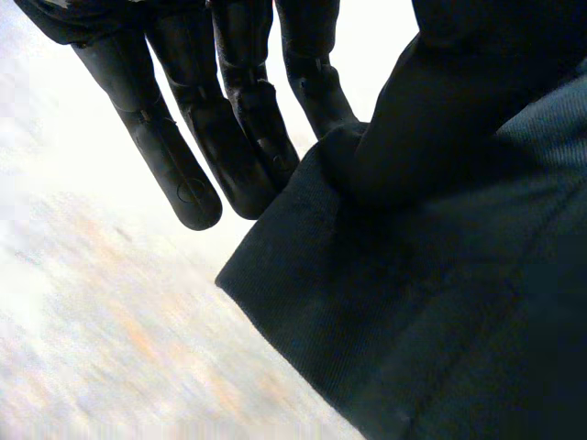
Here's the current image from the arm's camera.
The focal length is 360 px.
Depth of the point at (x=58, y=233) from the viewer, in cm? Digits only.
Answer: 58.5
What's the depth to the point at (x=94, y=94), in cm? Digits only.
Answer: 68.7
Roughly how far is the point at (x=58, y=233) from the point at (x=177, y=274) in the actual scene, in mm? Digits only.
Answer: 217
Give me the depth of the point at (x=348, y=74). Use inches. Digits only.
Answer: 27.7
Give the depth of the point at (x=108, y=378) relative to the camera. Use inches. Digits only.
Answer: 19.8
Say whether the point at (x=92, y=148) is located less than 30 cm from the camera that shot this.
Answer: No.
